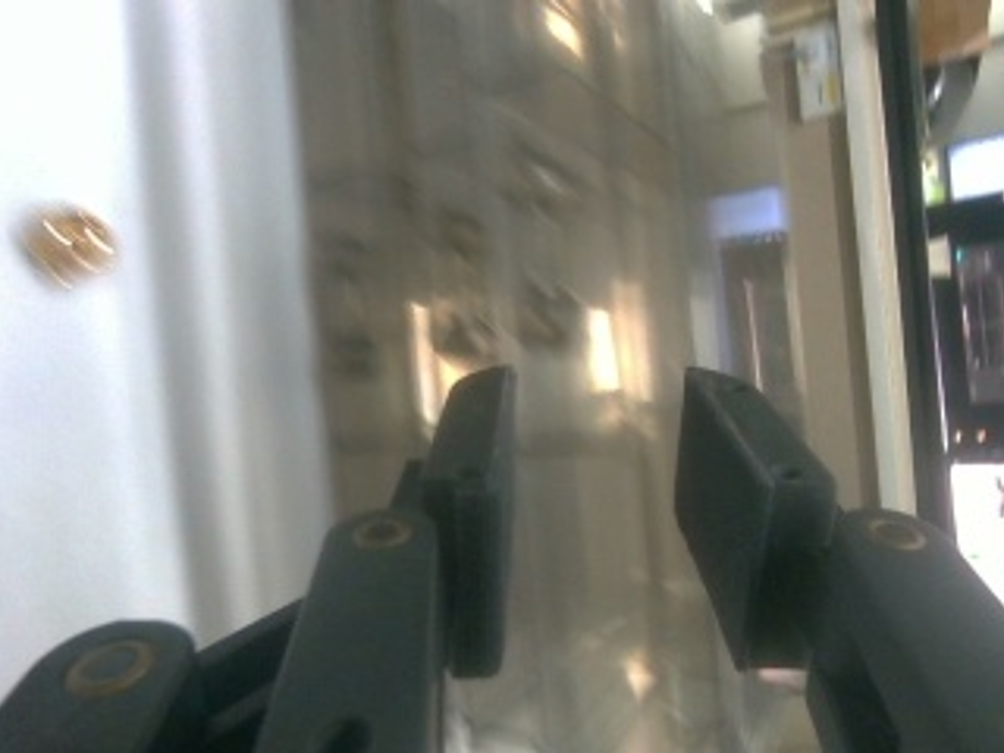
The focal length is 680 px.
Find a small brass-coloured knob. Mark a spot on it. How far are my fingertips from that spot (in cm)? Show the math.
Where the fingertips would meet: pixel (591, 429), depth ≈ 11.2 cm
Small brass-coloured knob: pixel (67, 233), depth ≈ 13.2 cm
Forward = object depth − fingertip depth = 13.2 − 11.2 = 2.0 cm
Right of the fingertips ≈ -10.1 cm
Down from the fingertips ≈ -3.7 cm
Distance = √(forward² + right² + down²) = √(2.0² + (-10.1)² + (-3.7)²) = 10.9 cm
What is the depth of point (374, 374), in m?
0.176
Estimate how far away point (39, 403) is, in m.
0.128
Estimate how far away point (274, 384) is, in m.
0.174
